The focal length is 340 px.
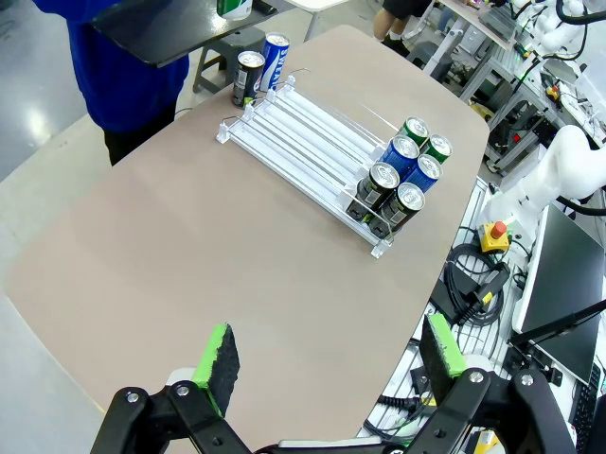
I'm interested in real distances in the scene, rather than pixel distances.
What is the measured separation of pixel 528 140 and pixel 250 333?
7.821 ft

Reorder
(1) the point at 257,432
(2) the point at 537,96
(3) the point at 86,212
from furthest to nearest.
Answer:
(2) the point at 537,96 > (3) the point at 86,212 > (1) the point at 257,432

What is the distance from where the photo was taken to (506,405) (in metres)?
0.09

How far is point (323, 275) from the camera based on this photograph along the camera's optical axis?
0.56 metres

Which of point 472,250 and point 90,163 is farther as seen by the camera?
point 90,163

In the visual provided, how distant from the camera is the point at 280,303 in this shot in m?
0.52

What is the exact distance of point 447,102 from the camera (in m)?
0.94

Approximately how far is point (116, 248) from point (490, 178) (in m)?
2.52

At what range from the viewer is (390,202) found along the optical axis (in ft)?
1.78

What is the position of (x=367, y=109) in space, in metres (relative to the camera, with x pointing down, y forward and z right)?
(-0.300, 0.796, 0.160)

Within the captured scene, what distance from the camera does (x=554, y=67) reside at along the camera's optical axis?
1.78 meters

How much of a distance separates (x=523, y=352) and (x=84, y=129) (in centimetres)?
213.2

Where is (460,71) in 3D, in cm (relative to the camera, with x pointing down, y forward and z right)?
(-149.1, 272.4, 147.4)

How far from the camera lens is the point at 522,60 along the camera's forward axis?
1.90 m

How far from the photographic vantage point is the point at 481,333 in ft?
2.54

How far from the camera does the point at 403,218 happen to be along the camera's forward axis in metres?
0.54

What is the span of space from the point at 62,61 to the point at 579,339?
299.2 cm

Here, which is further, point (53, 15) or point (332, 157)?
point (53, 15)

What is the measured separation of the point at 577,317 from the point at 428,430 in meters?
0.70

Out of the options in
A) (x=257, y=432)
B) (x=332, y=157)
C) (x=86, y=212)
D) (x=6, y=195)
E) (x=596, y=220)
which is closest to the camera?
(x=257, y=432)

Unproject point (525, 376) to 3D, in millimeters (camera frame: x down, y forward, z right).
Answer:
(47, 88, 73)

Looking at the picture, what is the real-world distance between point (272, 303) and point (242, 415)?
0.18 metres

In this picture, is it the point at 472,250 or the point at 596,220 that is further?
the point at 596,220
